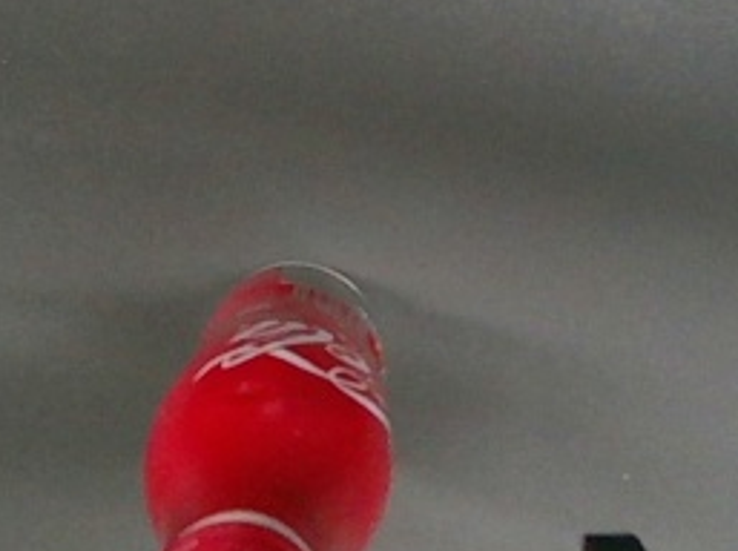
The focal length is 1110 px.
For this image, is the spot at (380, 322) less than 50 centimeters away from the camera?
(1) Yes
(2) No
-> 1
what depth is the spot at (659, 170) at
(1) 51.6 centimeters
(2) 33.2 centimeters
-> 2
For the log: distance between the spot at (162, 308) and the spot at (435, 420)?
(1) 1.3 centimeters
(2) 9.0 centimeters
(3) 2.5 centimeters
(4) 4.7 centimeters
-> 2
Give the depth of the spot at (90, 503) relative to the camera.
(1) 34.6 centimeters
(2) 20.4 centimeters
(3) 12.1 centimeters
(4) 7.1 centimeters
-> 1
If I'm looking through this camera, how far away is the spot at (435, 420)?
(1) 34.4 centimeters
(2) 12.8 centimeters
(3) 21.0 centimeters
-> 1
